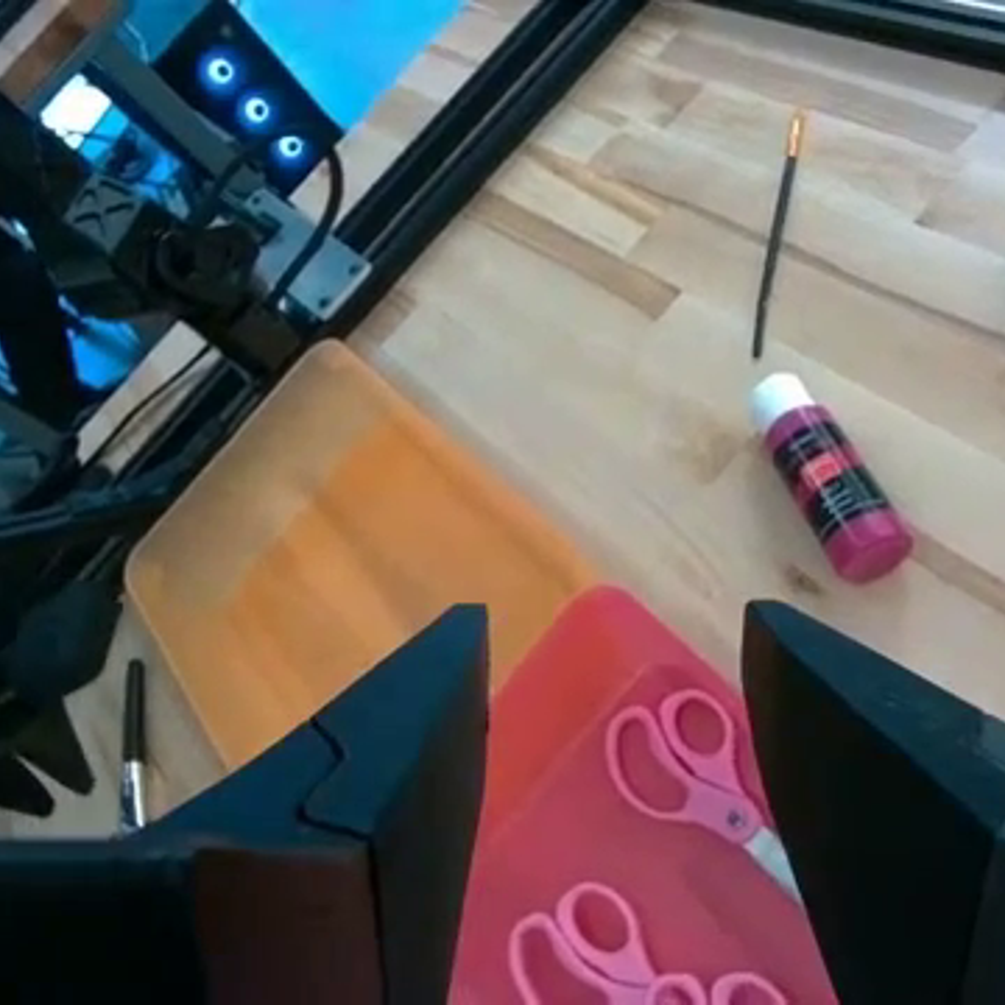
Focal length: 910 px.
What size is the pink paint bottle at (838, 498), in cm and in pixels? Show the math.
Physical span: about 10.2 cm
Endpoints: (762, 384), (887, 572)
Span in the image = sqrt((887 - 762)^2 + (572 - 384)^2) = 226 px
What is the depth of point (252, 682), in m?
0.527
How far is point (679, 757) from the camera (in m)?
0.385
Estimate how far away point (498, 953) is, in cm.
38.7
